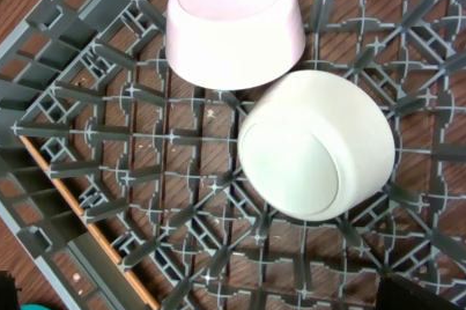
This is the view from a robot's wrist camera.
1. The rack at 175,261, relative to the gripper: left side or right side?
left
2. How far ahead of the fingertips, along the approach axis, is the rack at 175,261?
around 24.2 centimetres
